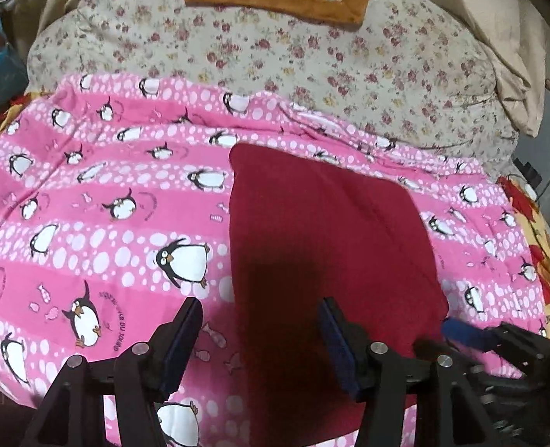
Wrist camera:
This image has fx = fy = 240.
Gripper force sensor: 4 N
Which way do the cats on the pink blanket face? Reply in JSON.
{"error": "The animals on the pink blanket are penguins, not cats."}
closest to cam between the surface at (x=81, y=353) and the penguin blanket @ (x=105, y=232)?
the surface at (x=81, y=353)
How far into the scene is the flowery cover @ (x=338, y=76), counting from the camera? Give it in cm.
44.1 centimetres
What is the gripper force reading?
4 N
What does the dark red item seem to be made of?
It seems to be made of soft fabric.
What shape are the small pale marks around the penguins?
Mostly round dots
